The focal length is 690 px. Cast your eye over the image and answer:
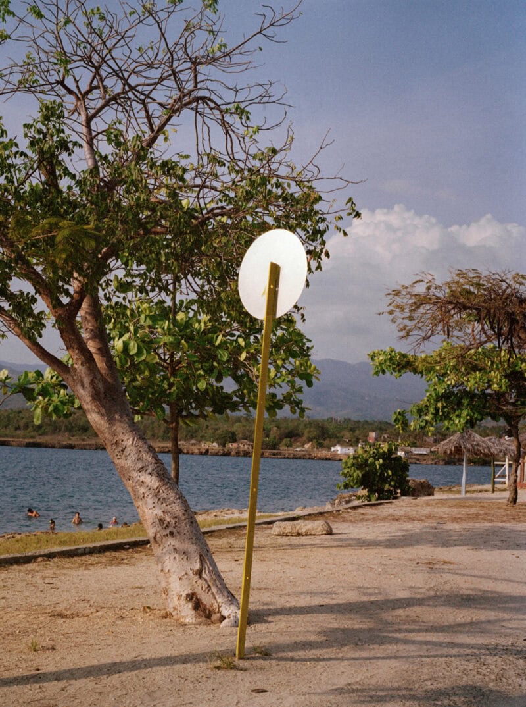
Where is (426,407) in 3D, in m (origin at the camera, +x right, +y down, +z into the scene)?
(4.56, 1.50, 19.36)

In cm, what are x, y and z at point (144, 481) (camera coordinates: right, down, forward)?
(-111, 121, 655)

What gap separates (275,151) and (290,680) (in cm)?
645

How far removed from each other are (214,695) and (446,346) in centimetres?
1482

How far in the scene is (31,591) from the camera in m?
7.48

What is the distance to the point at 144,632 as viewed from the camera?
5613 millimetres

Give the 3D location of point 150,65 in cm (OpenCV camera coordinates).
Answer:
(-151, -388, 935)

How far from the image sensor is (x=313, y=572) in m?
8.46

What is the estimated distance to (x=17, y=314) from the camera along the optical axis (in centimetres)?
741

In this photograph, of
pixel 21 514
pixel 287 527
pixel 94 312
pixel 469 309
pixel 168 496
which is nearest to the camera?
pixel 168 496

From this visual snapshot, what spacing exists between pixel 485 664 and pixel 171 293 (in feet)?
22.6

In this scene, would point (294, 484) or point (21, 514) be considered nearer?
point (21, 514)

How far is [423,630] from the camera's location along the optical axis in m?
5.80

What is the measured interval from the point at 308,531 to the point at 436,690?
8158 mm

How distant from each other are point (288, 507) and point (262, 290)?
32729 mm

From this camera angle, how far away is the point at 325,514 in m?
16.2

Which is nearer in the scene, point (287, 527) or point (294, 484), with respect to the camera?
point (287, 527)

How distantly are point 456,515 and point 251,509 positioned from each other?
12.8 meters

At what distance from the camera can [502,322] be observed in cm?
1530

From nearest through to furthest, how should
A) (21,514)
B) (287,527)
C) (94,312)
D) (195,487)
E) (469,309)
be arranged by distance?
(94,312), (287,527), (469,309), (21,514), (195,487)

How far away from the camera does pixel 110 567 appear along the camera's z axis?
30.2ft

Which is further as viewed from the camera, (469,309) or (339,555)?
(469,309)

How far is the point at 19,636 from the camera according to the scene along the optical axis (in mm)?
5559
